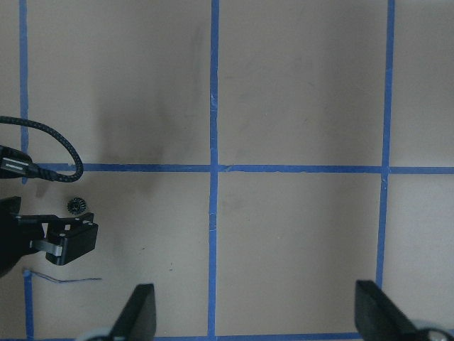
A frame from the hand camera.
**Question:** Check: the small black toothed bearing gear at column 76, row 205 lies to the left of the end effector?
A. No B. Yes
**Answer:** B

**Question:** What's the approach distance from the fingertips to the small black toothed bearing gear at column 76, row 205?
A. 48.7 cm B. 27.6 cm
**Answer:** B

